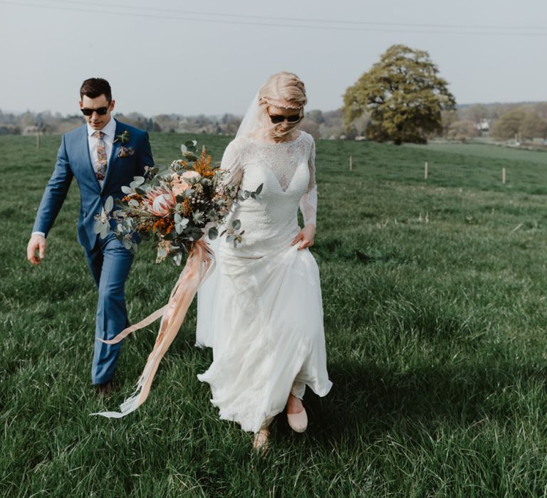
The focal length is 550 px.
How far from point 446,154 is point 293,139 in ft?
143

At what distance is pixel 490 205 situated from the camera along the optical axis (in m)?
15.3

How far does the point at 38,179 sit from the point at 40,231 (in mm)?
15516

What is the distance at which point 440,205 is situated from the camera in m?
14.9

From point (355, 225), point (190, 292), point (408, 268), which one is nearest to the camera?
point (190, 292)

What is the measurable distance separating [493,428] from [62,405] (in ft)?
9.19

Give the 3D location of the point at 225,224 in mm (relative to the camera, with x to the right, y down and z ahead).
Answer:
(-309, -158, 3521)

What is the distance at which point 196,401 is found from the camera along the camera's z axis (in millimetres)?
3729

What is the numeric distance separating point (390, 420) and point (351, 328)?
1578 mm

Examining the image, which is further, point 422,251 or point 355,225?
point 355,225

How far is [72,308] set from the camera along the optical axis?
5.82 m

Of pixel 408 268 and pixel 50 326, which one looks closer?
pixel 50 326

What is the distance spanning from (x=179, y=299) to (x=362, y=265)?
4.60 meters

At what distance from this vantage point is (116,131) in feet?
14.6

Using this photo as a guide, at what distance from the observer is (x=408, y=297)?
584 centimetres

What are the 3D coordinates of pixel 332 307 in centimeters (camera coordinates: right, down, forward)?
(61, 60, 561)

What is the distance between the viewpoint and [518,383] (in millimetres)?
3842

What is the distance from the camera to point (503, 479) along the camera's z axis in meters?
2.85

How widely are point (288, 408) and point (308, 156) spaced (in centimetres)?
166

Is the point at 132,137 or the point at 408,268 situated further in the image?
the point at 408,268

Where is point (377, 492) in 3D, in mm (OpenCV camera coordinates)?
(555, 1306, 2932)

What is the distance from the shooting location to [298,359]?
131 inches

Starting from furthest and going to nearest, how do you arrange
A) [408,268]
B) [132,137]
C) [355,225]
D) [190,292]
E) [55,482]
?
[355,225] → [408,268] → [132,137] → [190,292] → [55,482]
